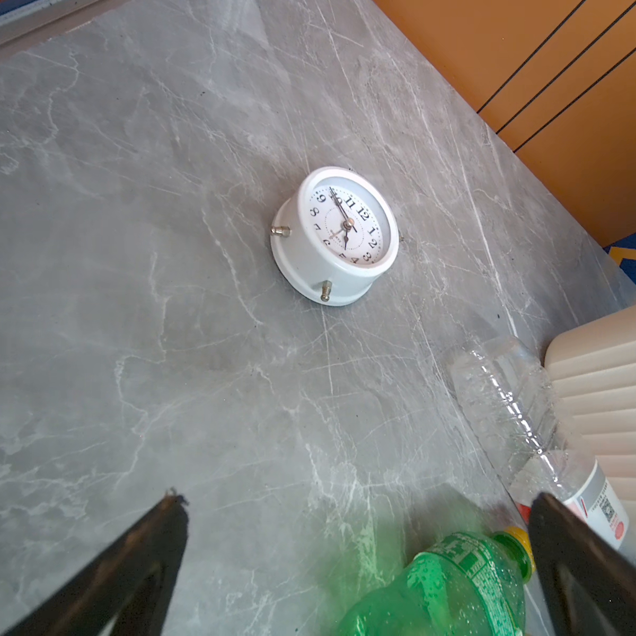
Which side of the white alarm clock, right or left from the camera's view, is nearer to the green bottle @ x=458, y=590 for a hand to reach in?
right
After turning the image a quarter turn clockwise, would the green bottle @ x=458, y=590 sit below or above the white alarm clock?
below
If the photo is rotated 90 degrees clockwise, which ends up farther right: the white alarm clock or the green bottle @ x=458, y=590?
the white alarm clock
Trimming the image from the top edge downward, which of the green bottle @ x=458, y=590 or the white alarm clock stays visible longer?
the green bottle
